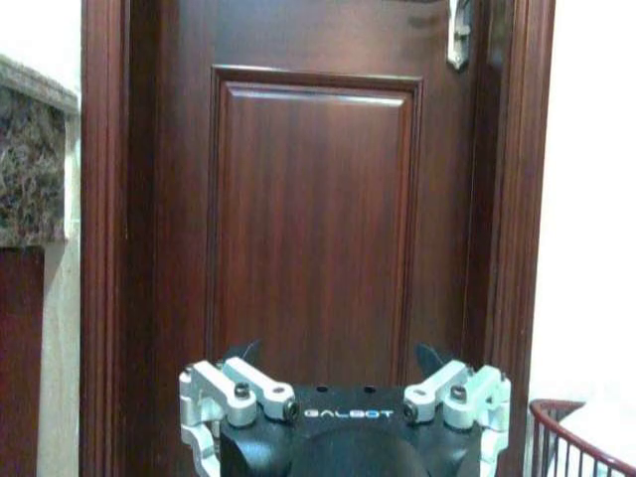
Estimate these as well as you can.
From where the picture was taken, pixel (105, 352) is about 60 cm away.
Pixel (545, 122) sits 57 cm from the camera.
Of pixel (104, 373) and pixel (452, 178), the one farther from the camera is pixel (452, 178).
